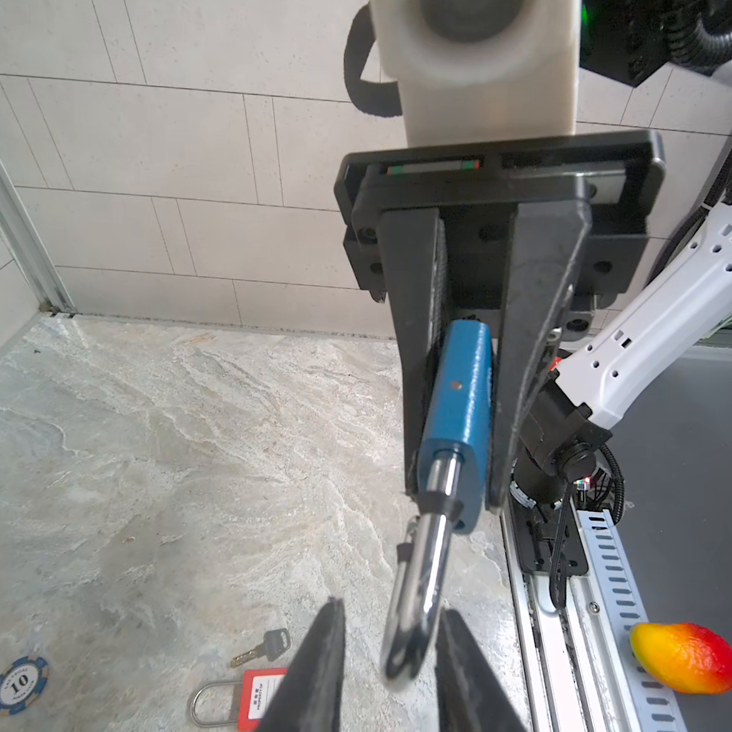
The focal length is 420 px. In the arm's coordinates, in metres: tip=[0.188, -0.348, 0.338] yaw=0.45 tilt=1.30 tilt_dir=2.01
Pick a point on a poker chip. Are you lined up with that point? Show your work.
Poker chip: at (19, 686)
Where the gripper would land, going straight down: (383, 623)
Gap right in the image ~ -0.298 m
Gap up in the image ~ 0.068 m (measured in the arm's xy plane; from this camera angle, the point appears below the landing spot)
Image right, in the arm's axes = (cos(yaw), sin(yaw)) = (cos(0.45), sin(0.45)) = (0.900, 0.435)
Image up, in the arm's axes = (-sin(yaw), cos(yaw)) = (-0.435, 0.900)
Move = gap right * image right + gap up * image up = -0.298 * (0.900, 0.435) + 0.068 * (-0.435, 0.900) = (-0.298, -0.068) m
New position = tip + move = (0.188, -0.348) + (-0.298, -0.068) = (-0.110, -0.416) m
Length of the move = sqrt((-0.298)**2 + (-0.068)**2) = 0.306 m
Lined up (within 0.02 m)? 0.306 >= 0.02, so no
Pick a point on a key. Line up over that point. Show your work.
Key: at (277, 640)
Where the gripper would land, going straight down: (383, 623)
Gap right in the image ~ -0.086 m
Gap up in the image ~ 0.104 m (measured in the arm's xy plane; from this camera angle, the point appears below the landing spot)
Image right, in the arm's axes = (cos(yaw), sin(yaw)) = (cos(0.45), sin(0.45)) = (0.900, 0.435)
Image up, in the arm's axes = (-sin(yaw), cos(yaw)) = (-0.435, 0.900)
Move = gap right * image right + gap up * image up = -0.086 * (0.900, 0.435) + 0.104 * (-0.435, 0.900) = (-0.123, 0.056) m
New position = tip + move = (0.188, -0.348) + (-0.123, 0.056) = (0.065, -0.292) m
Length of the move = sqrt((-0.123)**2 + 0.056**2) = 0.135 m
Lined up before the move (within 0.02 m)? 0.135 >= 0.02, so no
